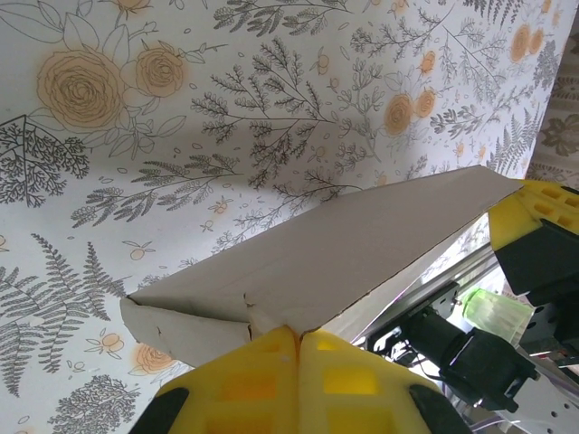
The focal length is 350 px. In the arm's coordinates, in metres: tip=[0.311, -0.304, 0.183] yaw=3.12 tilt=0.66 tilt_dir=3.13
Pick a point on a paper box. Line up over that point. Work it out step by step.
Paper box: at (344, 244)
Where the gripper would land: (130, 184)
Gap right in the picture ≈ 0.056 m
Gap up in the picture ≈ -0.007 m
Picture right, in the arm's axes = (cos(yaw), sin(yaw)) = (cos(3.12), sin(3.12)) = (-1.000, 0.022)
Picture up, in the arm's axes = (-sin(yaw), cos(yaw)) = (-0.022, -1.000)
Move = gap right * picture right + gap up * picture up = 0.056 * (-1.000, 0.022) + (-0.007) * (-0.022, -1.000) = (-0.056, 0.008) m
Target = tip + move = (0.311, -0.304) + (-0.056, 0.008) = (0.255, -0.296) m
Distance to move = sqrt((-0.056)^2 + 0.008^2) = 0.057 m
Already lined up (within 0.02 m)? 0.057 >= 0.02, so no
